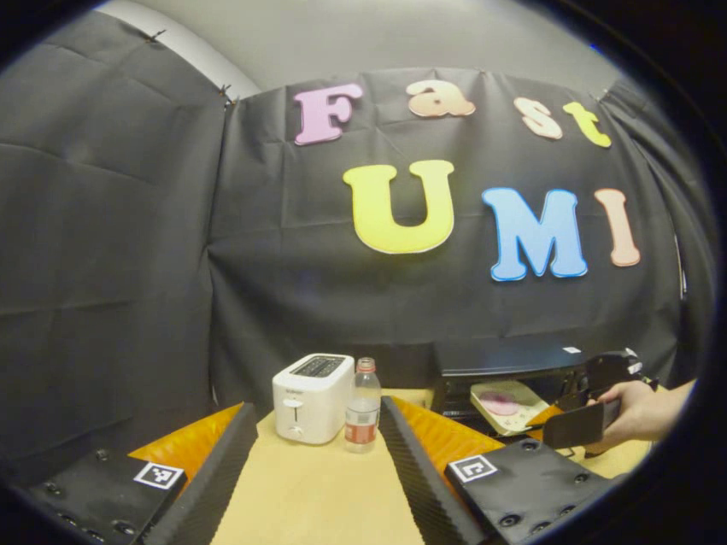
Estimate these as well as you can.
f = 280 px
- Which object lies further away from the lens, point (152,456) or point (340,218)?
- Point (340,218).
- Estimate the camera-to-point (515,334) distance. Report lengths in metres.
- 0.727 m.
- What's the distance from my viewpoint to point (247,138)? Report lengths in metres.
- 0.970 m.
